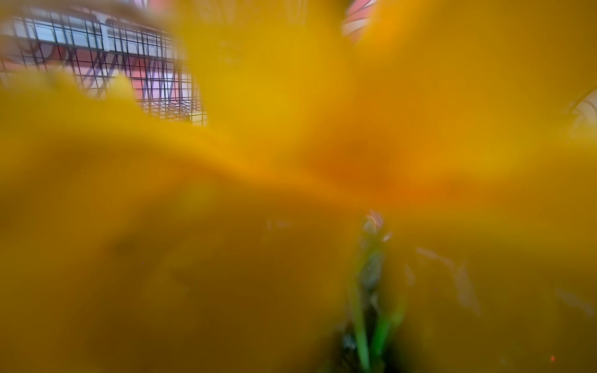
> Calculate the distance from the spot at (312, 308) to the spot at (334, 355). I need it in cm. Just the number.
1.3
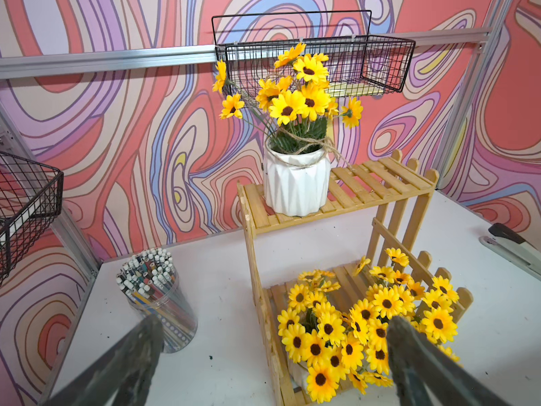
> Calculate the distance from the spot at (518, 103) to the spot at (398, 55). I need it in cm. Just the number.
35.1
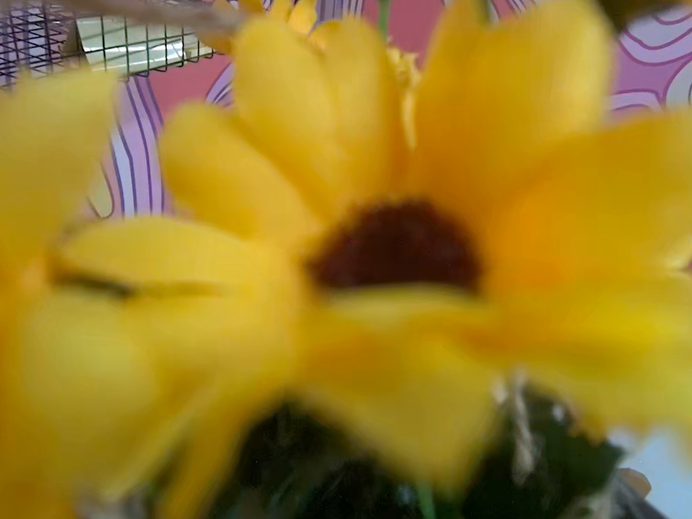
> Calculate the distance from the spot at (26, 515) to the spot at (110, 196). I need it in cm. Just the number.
47.6
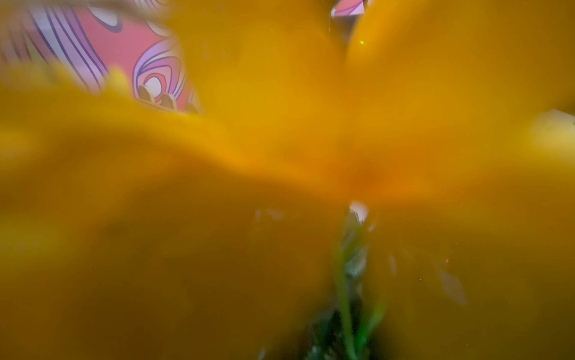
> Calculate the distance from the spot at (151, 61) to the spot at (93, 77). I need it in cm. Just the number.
13.6
